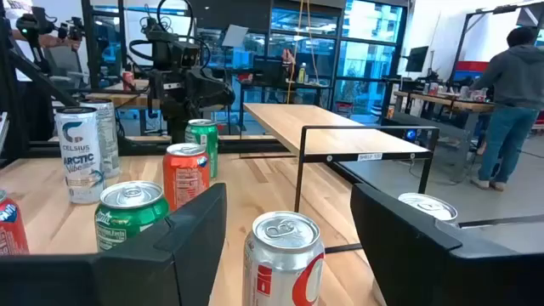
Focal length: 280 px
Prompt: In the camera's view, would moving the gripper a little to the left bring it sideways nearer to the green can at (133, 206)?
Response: yes

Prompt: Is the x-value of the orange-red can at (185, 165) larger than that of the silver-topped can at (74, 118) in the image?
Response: yes

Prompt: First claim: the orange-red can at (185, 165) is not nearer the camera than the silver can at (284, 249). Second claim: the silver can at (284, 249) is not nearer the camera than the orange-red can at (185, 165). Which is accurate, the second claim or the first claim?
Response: the first claim

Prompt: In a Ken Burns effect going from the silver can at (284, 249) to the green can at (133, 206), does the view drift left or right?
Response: left

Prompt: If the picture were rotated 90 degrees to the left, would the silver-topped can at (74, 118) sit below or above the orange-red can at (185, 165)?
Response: below

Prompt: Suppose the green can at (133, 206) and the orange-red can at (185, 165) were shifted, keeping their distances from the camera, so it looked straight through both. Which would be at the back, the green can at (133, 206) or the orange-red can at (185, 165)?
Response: the orange-red can

